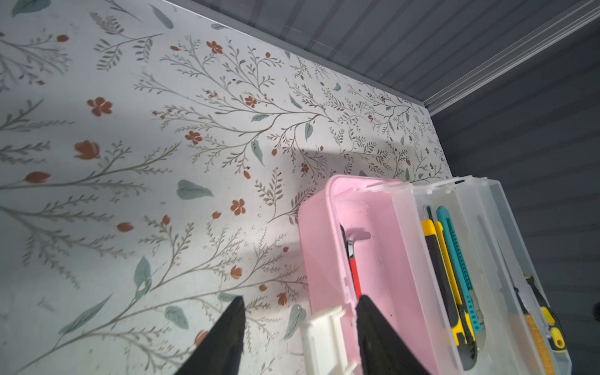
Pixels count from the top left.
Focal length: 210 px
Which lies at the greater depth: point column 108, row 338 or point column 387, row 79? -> Comparing how far point column 108, row 338 and point column 387, row 79 are from the camera, the farther is point column 387, row 79.
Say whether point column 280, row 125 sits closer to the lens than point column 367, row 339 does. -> No.
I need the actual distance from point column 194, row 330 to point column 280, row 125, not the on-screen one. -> A string stretched from point column 194, row 330 to point column 280, row 125 would measure 229 mm.
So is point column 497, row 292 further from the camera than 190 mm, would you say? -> Yes.
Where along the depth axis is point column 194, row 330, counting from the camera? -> Relative to the camera, point column 194, row 330 sits at a depth of 172 mm.
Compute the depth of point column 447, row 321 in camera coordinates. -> Point column 447, row 321 lies at roughly 200 mm from the camera.
